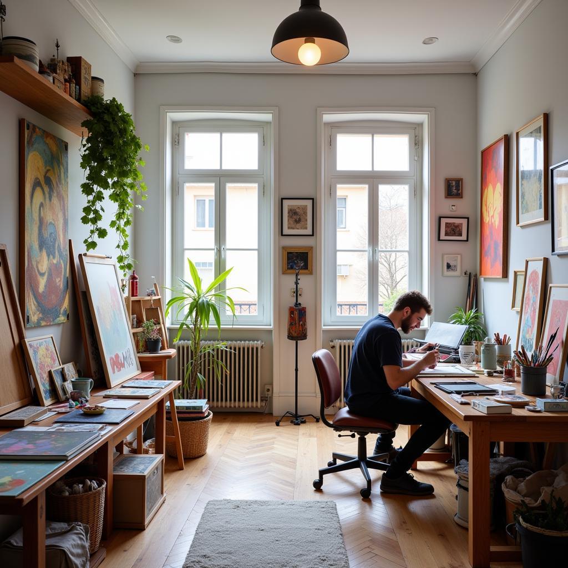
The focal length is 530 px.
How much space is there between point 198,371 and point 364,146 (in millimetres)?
2824

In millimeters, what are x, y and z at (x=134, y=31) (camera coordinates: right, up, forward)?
(-1248, 2110, 4449)

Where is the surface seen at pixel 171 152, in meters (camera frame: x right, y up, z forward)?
(-1.15, 1.34, 5.44)

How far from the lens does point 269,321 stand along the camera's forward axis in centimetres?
546

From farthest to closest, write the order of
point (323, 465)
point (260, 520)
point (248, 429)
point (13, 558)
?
point (248, 429)
point (323, 465)
point (260, 520)
point (13, 558)

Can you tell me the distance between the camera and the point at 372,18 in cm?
421

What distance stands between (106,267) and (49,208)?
785 mm

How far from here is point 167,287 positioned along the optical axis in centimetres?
532

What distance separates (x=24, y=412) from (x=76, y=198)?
1692 millimetres

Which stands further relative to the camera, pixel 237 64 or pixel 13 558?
pixel 237 64

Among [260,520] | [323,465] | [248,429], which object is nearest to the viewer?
[260,520]

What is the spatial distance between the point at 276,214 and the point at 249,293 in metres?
0.88

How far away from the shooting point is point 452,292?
5.20 metres

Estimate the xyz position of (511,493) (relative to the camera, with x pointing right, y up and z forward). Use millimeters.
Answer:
(1141, -1049, 2670)

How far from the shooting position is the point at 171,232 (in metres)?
5.44

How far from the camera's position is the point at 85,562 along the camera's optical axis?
2.32m

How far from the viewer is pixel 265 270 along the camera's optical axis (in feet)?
18.0

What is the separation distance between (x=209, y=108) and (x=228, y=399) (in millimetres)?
2836

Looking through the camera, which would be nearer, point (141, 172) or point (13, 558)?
point (13, 558)

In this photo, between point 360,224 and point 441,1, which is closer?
point 441,1

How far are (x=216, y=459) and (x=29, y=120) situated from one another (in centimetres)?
265

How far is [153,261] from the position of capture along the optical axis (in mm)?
5223

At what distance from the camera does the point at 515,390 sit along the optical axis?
9.99 ft
